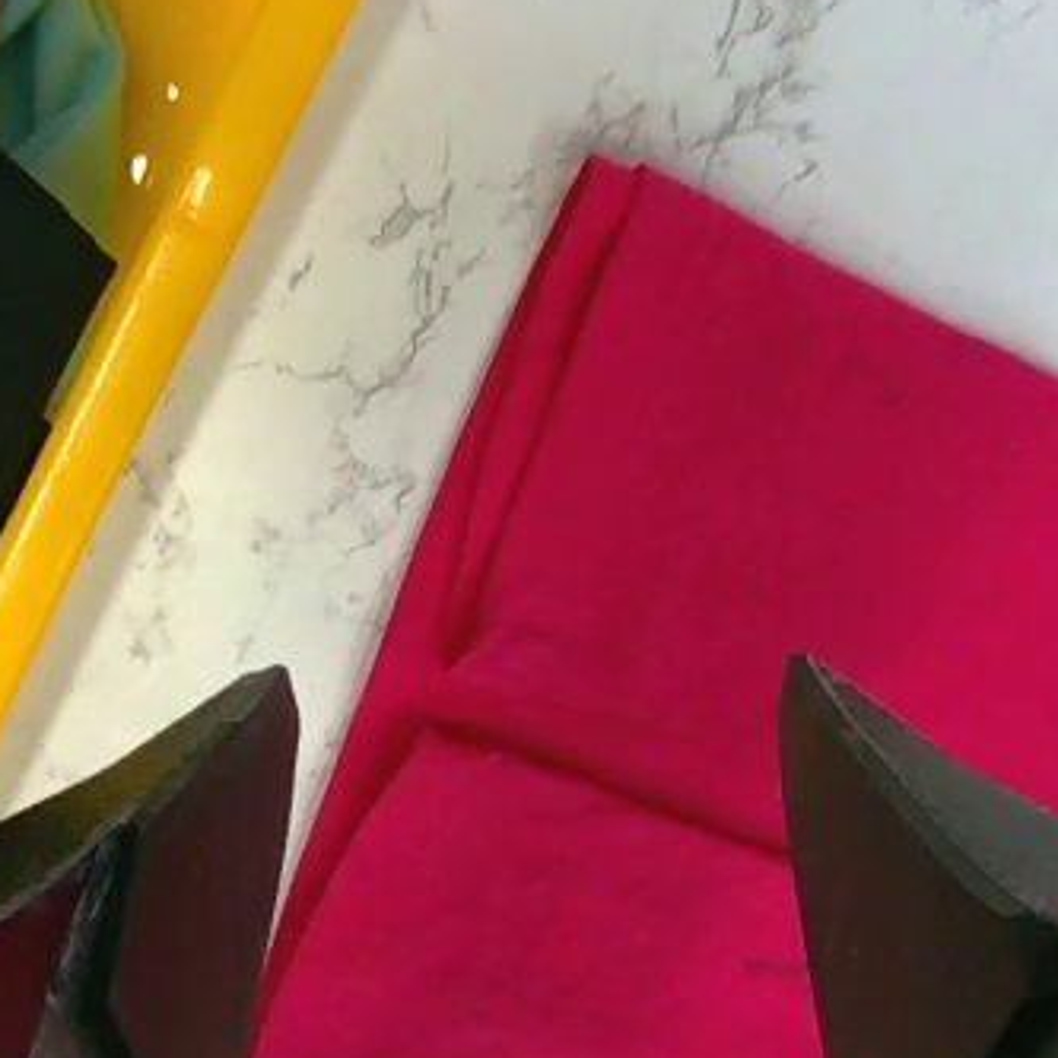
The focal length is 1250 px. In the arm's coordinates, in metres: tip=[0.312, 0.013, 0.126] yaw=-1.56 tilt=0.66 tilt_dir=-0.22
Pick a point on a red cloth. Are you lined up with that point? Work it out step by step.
Red cloth: at (735, 462)
Where the gripper would land, going straight down: (440, 505)
Gap right in the image ≈ 0.063 m
Gap up in the image ≈ 0.006 m
Image right, in the arm's axes = (cos(yaw), sin(yaw)) = (cos(-1.56), sin(-1.56)) = (0.011, -1.000)
Image up, in the arm's axes = (-sin(yaw), cos(yaw)) = (1.000, 0.011)
Move = gap right · image right + gap up · image up = 0.063 · (0.011, -1.000) + 0.006 · (1.000, 0.011) = (0.007, -0.063) m
New position = tip + move = (0.312, 0.013) + (0.007, -0.063) = (0.319, -0.050) m
Length of the move = √(0.007² + (-0.063)²) = 0.063 m
Lined up (within 0.02 m)? 0.063 ≥ 0.02, so no
